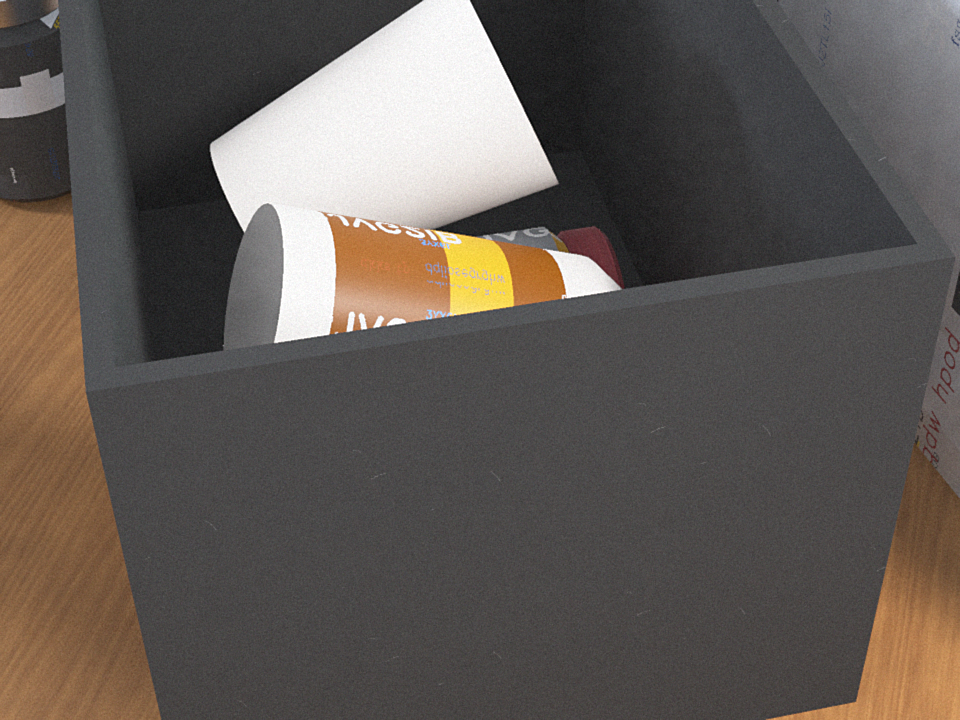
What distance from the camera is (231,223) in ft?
2.235

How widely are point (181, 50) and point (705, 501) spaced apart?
315mm

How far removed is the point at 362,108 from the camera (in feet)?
1.702

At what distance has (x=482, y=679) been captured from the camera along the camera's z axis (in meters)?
0.458

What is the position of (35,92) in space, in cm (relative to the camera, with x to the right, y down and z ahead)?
(-17.4, -10.5, 66.0)

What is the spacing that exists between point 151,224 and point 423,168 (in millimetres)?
199

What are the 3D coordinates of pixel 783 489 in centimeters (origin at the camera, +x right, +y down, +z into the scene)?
(7.8, 3.3, 43.4)

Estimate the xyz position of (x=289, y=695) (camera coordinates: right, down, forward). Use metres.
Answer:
(-0.050, 0.088, 0.445)

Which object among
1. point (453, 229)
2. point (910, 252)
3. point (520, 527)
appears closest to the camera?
point (910, 252)

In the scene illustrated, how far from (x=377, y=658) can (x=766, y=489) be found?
11.0 cm

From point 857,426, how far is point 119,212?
9.20 inches

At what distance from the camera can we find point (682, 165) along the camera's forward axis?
0.573 meters

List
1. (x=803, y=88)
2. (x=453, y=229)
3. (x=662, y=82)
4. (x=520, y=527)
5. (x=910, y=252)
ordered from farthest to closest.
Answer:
(x=453, y=229), (x=662, y=82), (x=803, y=88), (x=520, y=527), (x=910, y=252)

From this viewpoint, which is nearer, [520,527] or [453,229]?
[520,527]

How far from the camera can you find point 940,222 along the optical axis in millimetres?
535

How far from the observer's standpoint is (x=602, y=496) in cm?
42.0

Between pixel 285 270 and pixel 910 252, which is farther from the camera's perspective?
pixel 285 270

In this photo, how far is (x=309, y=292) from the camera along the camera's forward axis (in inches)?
18.43

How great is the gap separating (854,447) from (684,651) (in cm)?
8.2

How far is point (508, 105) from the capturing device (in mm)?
511

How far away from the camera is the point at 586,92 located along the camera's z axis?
0.690 meters

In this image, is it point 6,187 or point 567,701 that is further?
point 6,187

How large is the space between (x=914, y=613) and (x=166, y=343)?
284mm
